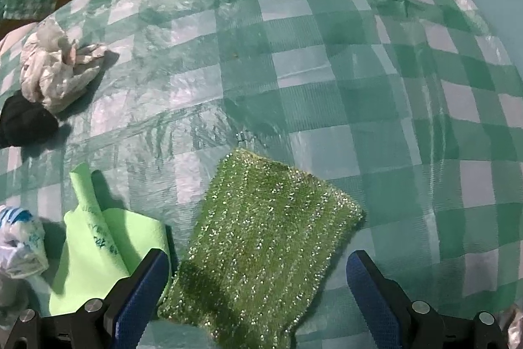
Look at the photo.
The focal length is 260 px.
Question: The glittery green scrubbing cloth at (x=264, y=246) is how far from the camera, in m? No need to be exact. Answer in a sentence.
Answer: From the viewpoint of this photo, the glittery green scrubbing cloth at (x=264, y=246) is 0.13 m away.

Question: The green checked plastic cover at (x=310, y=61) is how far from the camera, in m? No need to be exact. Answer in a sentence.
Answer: From the viewpoint of this photo, the green checked plastic cover at (x=310, y=61) is 0.15 m away.

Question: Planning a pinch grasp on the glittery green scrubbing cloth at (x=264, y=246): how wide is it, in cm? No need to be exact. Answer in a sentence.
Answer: Width-wise, the glittery green scrubbing cloth at (x=264, y=246) comes in at 8 cm.

